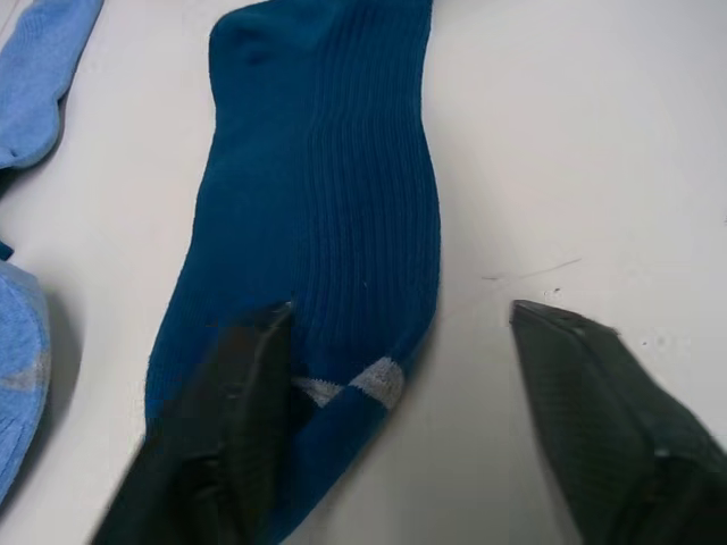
Prompt: In three-dimensional space, how far apart are the spot at pixel (61, 499) and the spot at pixel (518, 17)? (in centimetres)
Response: 19.5

Prompt: How far does the spot at pixel (317, 457) lie from the point of view of this shot? (in centimetres)
Response: 7.9

Prompt: How much distance separates the camera from the spot at pixel (61, 499)? (in centimetres)
Response: 11.9

